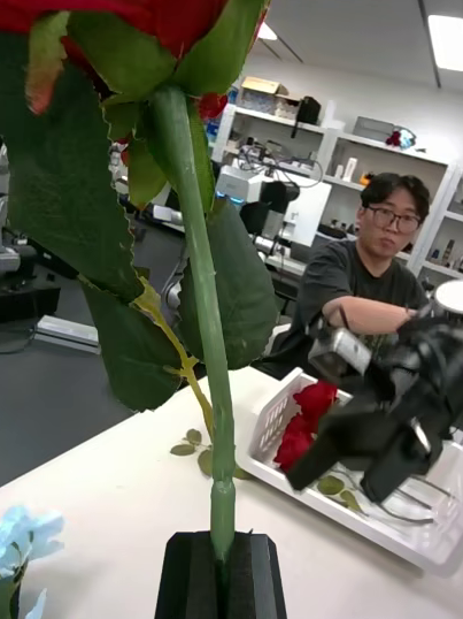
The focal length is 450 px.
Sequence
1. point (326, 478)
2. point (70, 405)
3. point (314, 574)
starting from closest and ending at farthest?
point (314, 574), point (326, 478), point (70, 405)

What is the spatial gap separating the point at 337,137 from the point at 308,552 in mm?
5807

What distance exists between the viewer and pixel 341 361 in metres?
0.401

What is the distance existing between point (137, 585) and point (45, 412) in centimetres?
165.3

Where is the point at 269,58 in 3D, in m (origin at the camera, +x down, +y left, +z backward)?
(-3.395, -0.511, -6.140)

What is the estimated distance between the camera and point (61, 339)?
2.581m

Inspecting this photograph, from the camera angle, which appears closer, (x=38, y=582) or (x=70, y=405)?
(x=38, y=582)

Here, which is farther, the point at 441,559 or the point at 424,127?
the point at 424,127

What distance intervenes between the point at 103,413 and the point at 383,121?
5.053m

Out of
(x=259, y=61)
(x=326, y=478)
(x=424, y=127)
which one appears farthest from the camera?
(x=259, y=61)

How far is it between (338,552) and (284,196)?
1780 millimetres

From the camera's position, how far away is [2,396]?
2001mm

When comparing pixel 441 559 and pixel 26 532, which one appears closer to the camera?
pixel 26 532

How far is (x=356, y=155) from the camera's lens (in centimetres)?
569.5

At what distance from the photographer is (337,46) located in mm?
5230

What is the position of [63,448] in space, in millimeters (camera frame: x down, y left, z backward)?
(566, 683, -1805)

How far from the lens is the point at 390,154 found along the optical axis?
5.524m

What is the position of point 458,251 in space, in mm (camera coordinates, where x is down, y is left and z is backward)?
(-660, -2586, -5158)

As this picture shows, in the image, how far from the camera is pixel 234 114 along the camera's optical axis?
249.75 inches

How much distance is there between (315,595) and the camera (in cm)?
56.6

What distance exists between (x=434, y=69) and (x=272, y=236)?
4033 mm

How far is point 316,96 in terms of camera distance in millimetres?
5889

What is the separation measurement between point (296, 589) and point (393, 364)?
0.345 meters
